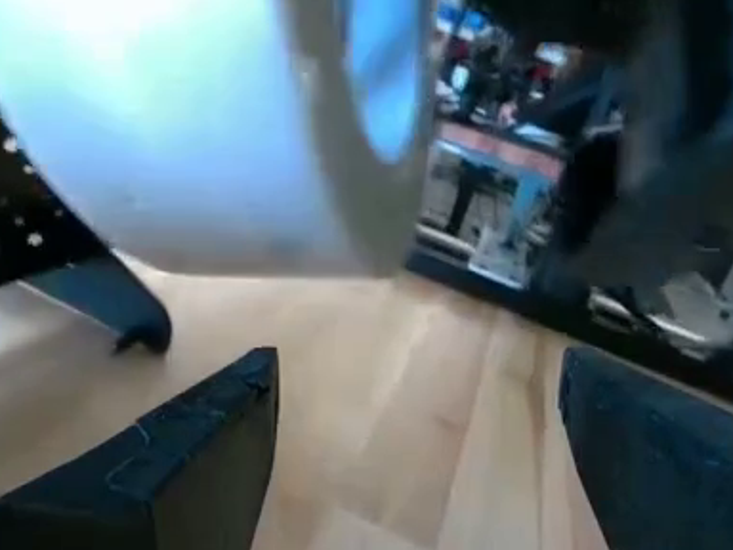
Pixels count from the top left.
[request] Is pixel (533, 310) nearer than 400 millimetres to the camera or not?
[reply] No.
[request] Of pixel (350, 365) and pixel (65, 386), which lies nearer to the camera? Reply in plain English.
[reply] Pixel (65, 386) is closer to the camera.
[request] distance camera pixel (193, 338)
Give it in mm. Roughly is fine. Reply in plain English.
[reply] 335 millimetres.
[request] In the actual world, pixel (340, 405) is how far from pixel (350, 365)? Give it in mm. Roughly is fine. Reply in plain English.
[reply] It comes to 46 millimetres.
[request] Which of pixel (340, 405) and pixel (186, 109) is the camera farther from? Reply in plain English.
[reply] Farther: pixel (340, 405)
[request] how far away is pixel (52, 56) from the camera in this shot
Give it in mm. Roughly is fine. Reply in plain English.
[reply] I'd estimate 63 millimetres.
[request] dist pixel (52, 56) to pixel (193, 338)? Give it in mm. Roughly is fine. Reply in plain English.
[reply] They're about 285 millimetres apart.
